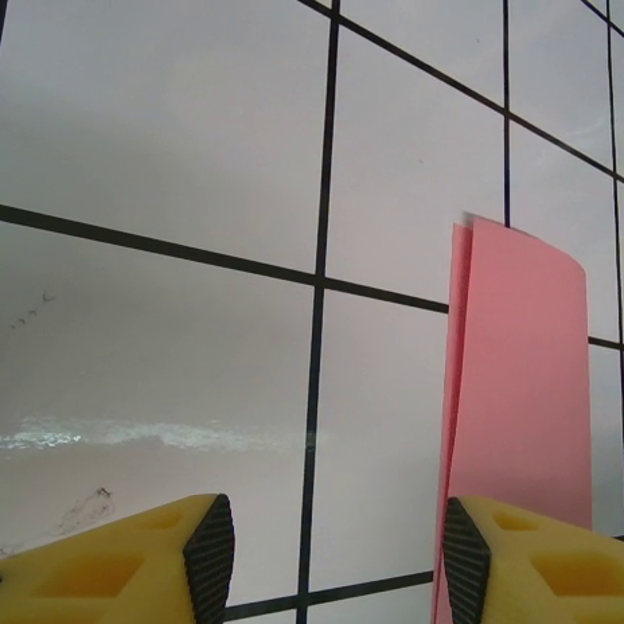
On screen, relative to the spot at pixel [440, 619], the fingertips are higher.
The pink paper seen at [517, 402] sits 159 millimeters from the gripper's fingertips.
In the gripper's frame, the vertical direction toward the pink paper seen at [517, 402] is down.
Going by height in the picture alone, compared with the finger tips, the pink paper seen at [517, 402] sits higher.
